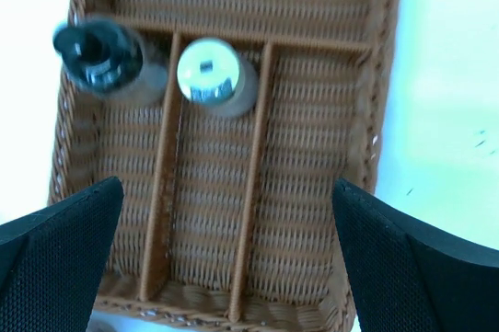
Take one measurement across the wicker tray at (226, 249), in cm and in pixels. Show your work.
Real size ≈ 29.1 cm
Opposite edges: (59, 104), (380, 138)
Apparent size = √((380 − 59)² + (138 − 104)²) = 323 px
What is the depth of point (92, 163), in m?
0.383
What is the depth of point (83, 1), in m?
0.333
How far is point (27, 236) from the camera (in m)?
0.086
